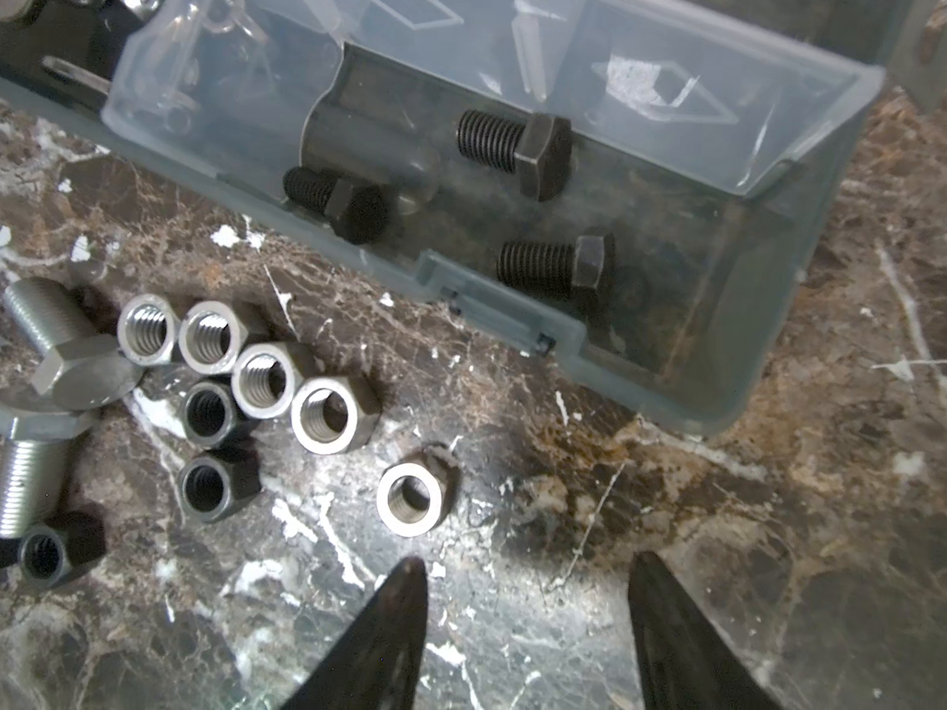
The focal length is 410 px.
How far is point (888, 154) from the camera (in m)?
0.123
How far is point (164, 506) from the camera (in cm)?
15.1
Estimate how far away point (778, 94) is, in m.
0.080
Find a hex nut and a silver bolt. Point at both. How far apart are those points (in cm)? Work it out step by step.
Hex nut: at (335, 410), depth ≈ 14.2 cm
Silver bolt: at (82, 375), depth ≈ 13.5 cm
Difference across the image ≈ 8.2 cm
Depth difference = 14.2 − 13.5 = 0.7 cm
Distance = √(difference across the image² + depth difference²) = √(8.2² + 0.7²) = 8.2 cm
